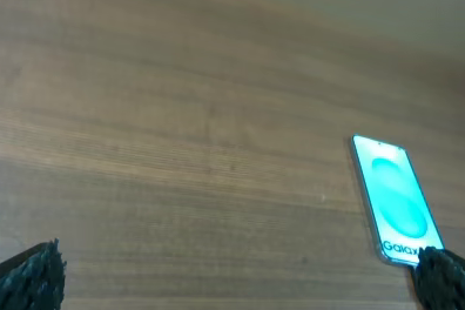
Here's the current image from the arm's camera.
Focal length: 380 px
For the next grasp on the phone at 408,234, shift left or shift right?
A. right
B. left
A
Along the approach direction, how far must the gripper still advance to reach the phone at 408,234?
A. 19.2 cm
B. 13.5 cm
A
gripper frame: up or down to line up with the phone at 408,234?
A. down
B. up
A
